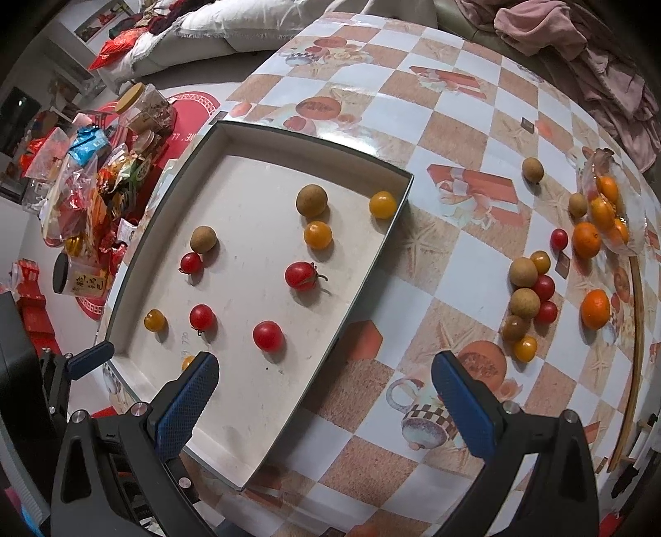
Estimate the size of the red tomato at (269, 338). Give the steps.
Actual size ≈ 2.6 cm
Endpoints: (261, 322), (276, 353)
Size in pixels = sqrt((276 - 261)^2 + (353 - 322)^2) = 34 px
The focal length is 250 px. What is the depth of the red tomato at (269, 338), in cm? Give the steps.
Distance = focal length * actual size / size in pixels = 250 * 2.6 / 34 = 19.1 cm
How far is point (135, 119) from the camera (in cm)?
43.1
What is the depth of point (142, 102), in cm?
40.4
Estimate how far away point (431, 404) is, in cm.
17.0
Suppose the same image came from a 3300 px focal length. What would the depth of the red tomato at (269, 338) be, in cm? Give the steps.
Distance = focal length * actual size / size in pixels = 3300 * 2.6 / 34 = 252.4 cm
